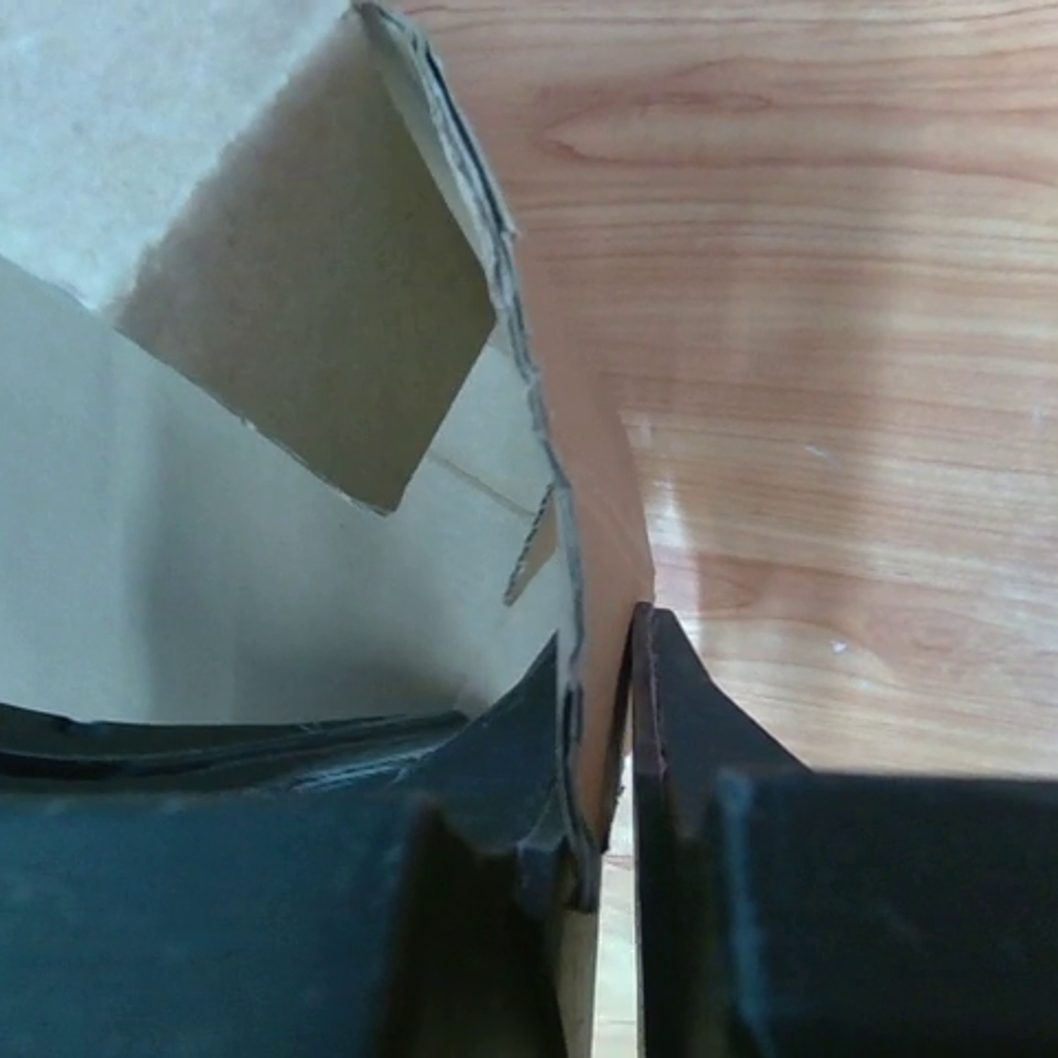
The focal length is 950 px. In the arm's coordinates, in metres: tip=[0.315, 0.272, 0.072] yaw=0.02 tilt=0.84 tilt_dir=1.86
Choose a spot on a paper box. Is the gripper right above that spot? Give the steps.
Paper box: pixel (162, 452)
Where the gripper would land: (667, 589)
Error right in the image ≈ -0.128 m
Error up in the image ≈ 0.030 m
Image right, in the arm's axes = (cos(yaw), sin(yaw)) = (cos(0.02), sin(0.02)) = (1.000, 0.020)
Image up, in the arm's axes = (-sin(yaw), cos(yaw)) = (-0.020, 1.000)
Move = error right * image right + error up * image up = -0.128 * (1.000, 0.020) + 0.030 * (-0.020, 1.000) = (-0.129, 0.027) m
Goal = tip + move = (0.315, 0.272) + (-0.129, 0.027) = (0.186, 0.299) m
Distance to move = sqrt((-0.129)^2 + 0.027^2) = 0.132 m
Lined up (within 0.02 m)? 0.132 >= 0.02, so no
